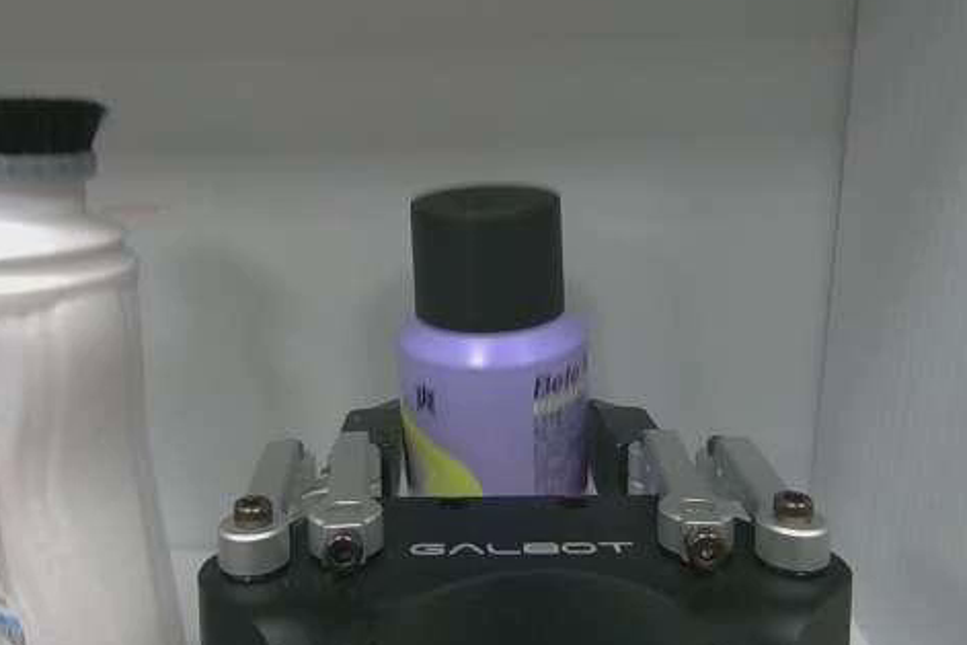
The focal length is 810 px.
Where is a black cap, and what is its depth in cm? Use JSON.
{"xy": [487, 241], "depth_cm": 17.2}
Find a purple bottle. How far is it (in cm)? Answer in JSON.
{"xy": [493, 354], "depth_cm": 17.4}
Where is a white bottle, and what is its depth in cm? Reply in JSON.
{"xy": [27, 282], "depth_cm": 15.4}
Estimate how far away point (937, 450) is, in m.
0.176
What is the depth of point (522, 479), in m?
0.177
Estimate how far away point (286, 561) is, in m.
0.132
